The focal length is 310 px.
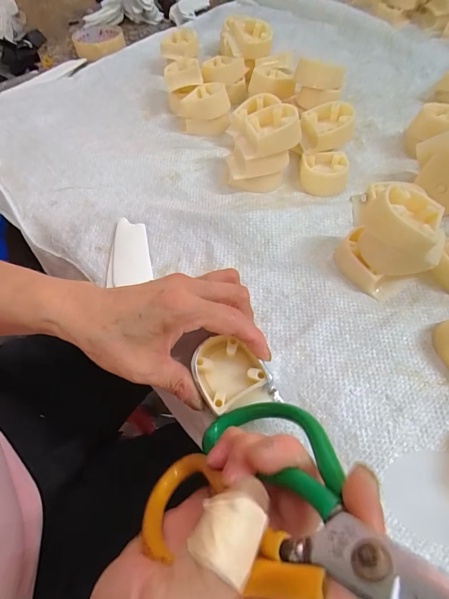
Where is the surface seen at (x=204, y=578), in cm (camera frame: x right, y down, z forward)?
(-0.6, 9.0, 10.2)

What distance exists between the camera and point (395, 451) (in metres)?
0.198

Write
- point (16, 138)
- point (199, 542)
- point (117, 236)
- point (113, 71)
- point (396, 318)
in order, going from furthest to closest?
point (113, 71), point (16, 138), point (117, 236), point (396, 318), point (199, 542)

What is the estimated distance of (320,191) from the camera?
33.0 centimetres

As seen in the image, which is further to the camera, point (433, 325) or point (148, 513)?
point (433, 325)

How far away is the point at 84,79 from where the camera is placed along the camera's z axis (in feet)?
1.620

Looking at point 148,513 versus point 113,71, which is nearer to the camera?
point 148,513

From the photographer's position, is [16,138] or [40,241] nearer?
[40,241]

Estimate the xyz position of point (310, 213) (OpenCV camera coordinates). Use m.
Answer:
(0.084, -0.084, 0.308)

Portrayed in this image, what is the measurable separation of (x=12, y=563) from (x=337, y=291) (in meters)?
0.297

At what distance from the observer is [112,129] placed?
1.318 feet

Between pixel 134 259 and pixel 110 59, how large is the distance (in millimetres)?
426

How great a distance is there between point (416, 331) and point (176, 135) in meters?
0.352

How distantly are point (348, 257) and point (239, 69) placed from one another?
1.060 ft

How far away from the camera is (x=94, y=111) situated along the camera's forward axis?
43.9 cm

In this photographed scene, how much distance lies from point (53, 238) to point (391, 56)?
0.575 meters

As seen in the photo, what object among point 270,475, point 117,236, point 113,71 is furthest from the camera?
point 113,71

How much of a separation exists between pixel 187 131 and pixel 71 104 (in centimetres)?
19.0

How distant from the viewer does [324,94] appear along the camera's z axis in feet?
1.209

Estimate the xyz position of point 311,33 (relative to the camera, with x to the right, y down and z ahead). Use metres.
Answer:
(0.154, -0.469, 0.554)

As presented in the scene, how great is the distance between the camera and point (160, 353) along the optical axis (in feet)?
0.669

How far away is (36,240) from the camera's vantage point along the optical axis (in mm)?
329

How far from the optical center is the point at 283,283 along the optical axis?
0.271 meters
